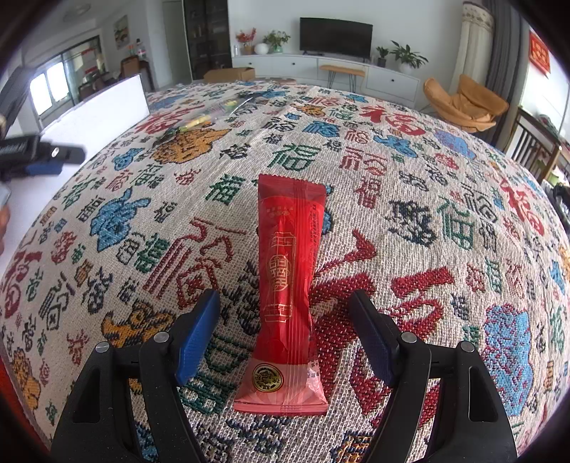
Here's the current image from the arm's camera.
pixel x=222, y=349 range from camera: 100 mm.
depth to pixel x=123, y=325: 102 mm.
measured depth of pixel x=392, y=88: 1800 mm.
depth at pixel x=118, y=129: 288 mm.
pixel x=292, y=68 camera range: 2057 mm.
d(pixel x=392, y=88, pixel x=123, y=325): 2724 mm.
